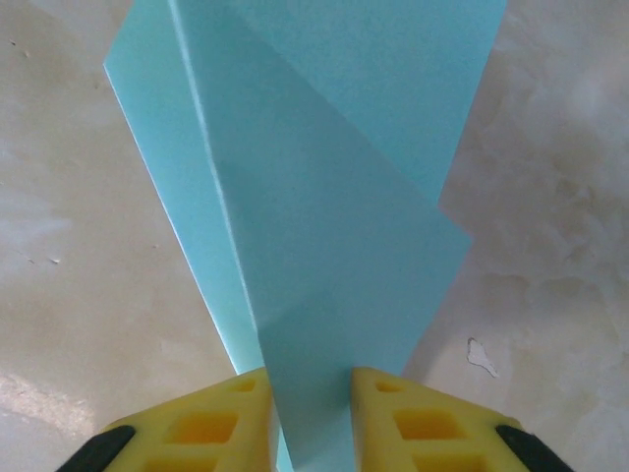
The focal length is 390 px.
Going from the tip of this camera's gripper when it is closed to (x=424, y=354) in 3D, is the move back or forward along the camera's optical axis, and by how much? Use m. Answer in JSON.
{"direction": "forward", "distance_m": 0.027}

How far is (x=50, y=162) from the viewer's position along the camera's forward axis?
0.302ft

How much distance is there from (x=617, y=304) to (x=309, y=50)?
143 mm

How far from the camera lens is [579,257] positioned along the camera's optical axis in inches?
5.42

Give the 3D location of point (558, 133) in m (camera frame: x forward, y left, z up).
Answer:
(0.135, -0.086, 0.038)

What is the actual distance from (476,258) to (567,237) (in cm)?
3.9

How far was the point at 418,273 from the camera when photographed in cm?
11.5

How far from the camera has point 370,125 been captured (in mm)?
111

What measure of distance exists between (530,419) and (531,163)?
0.088 meters

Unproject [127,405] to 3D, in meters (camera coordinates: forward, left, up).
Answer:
(0.096, 0.047, -0.042)

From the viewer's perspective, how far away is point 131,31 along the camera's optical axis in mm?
95

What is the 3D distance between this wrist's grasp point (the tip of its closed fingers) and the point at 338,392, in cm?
1.2

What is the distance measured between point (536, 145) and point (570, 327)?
6.6 centimetres

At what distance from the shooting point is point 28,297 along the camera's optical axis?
9.1 centimetres

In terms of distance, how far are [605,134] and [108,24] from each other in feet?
0.545

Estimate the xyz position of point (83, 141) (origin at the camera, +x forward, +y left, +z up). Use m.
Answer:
(0.094, 0.057, 0.024)

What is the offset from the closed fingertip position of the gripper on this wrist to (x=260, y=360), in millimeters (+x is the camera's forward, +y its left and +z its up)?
(9, 15, 4)

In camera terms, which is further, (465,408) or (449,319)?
(449,319)

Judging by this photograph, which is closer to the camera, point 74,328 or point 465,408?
point 465,408

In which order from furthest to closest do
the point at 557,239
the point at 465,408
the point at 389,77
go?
the point at 557,239 > the point at 389,77 > the point at 465,408

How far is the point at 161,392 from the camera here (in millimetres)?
99

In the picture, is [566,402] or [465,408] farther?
[566,402]

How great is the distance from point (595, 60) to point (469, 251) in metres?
0.088

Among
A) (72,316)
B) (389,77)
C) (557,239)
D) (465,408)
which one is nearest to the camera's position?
(465,408)

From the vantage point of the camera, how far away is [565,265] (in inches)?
5.35

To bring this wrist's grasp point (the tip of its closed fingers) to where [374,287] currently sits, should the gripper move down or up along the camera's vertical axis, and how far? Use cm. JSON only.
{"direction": "up", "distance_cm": 2.2}

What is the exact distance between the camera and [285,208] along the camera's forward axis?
91 millimetres
